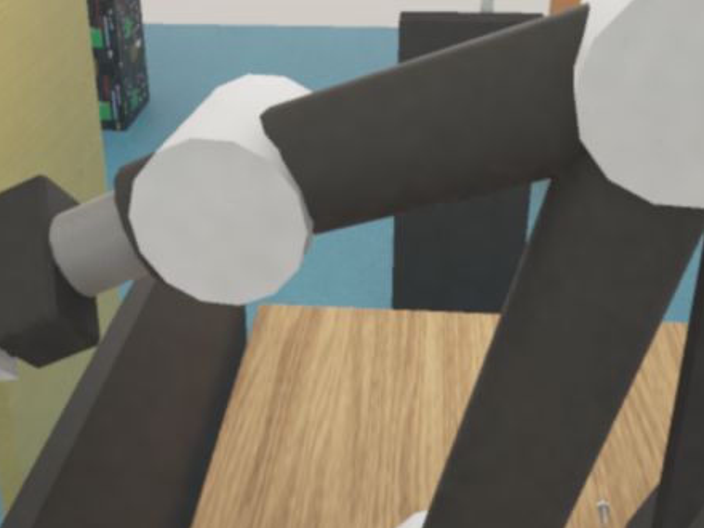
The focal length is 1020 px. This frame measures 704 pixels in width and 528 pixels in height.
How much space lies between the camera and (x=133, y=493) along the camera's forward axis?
34.57 inches

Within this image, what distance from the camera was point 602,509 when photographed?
3.408 ft

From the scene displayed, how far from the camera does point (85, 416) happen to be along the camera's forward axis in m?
0.741

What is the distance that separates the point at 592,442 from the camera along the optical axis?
1.937ft

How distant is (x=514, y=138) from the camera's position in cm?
51.8

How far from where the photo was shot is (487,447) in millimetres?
603

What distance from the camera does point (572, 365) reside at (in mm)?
556

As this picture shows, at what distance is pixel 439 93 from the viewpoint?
0.532 metres

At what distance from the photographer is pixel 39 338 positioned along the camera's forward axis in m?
0.634

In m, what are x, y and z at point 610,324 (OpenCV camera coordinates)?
(0.135, 0.031, 0.541)
